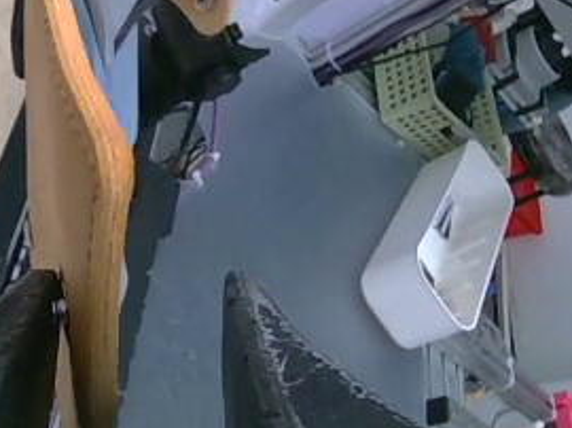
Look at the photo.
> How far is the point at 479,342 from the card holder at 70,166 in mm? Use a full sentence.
The point at 479,342 and the card holder at 70,166 sit about 944 mm from each other.
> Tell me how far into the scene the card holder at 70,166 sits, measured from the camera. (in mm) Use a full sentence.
From where the picture was taken, the card holder at 70,166 is about 130 mm away.
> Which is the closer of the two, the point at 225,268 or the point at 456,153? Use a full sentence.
In this photo, of the point at 225,268 and the point at 456,153, the one closer to the camera is the point at 225,268.
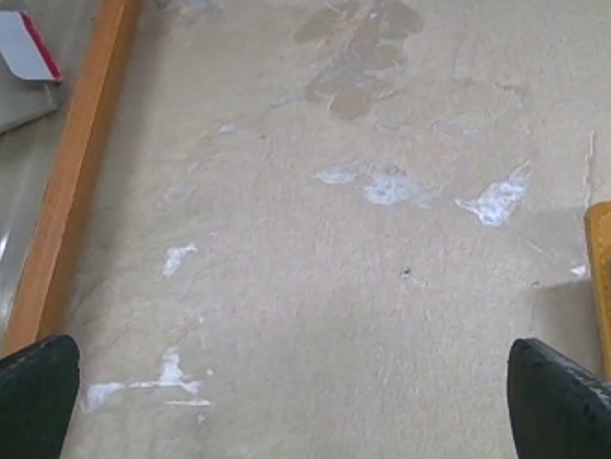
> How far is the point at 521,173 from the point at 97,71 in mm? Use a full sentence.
The point at 521,173 and the point at 97,71 sit about 144 mm from each other.
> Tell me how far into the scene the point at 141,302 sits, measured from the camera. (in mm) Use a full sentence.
From where the picture was taken, the point at 141,302 is about 230 mm away.
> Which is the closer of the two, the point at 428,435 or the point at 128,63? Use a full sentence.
In this photo, of the point at 428,435 and the point at 128,63, the one closer to the camera is the point at 428,435.
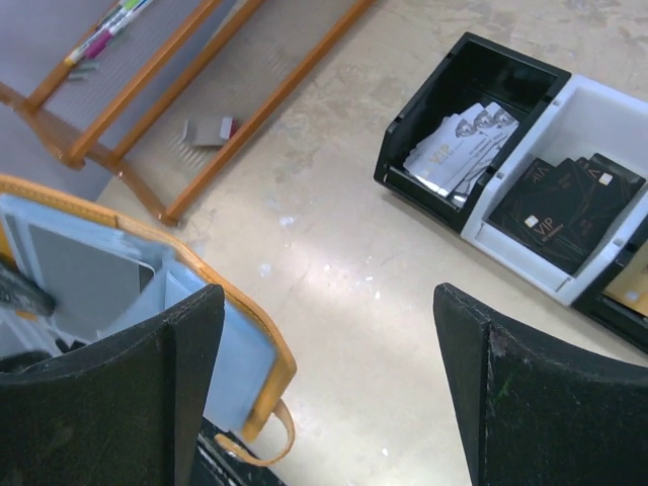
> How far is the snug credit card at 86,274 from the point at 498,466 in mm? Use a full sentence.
The snug credit card at 86,274 and the point at 498,466 sit about 173 mm from each other.
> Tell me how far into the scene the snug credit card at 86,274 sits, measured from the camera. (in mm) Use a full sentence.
From where the picture was taken, the snug credit card at 86,274 is about 174 mm away.
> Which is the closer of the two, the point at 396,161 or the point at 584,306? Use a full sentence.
In this photo, of the point at 396,161 and the point at 584,306, the one closer to the camera is the point at 584,306.
